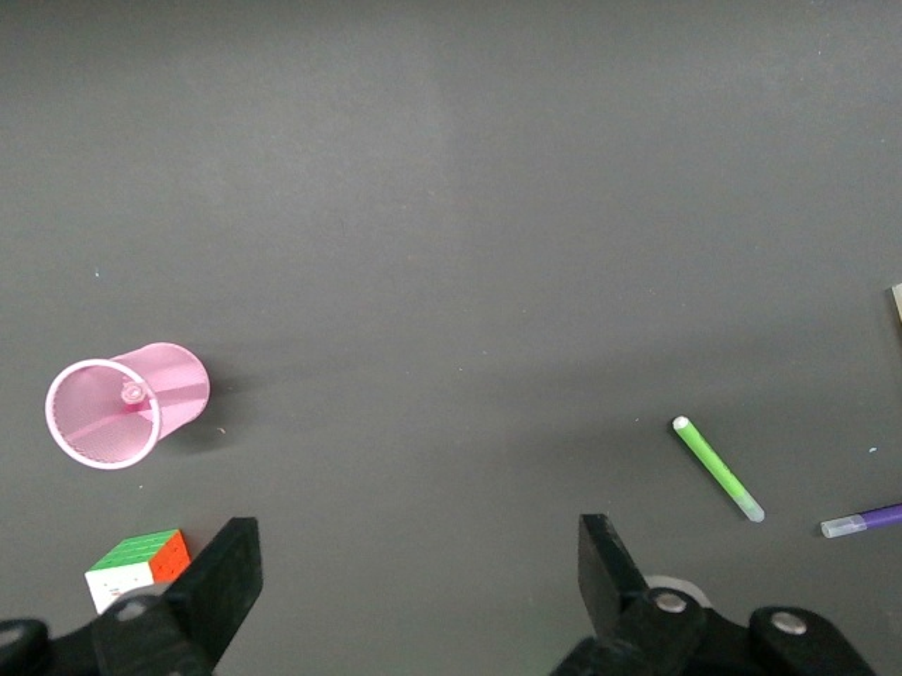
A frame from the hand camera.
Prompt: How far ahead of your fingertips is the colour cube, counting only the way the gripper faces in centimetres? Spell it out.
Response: thirty-one centimetres

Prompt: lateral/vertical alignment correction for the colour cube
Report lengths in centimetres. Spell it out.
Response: left by twenty-seven centimetres / down by sixteen centimetres

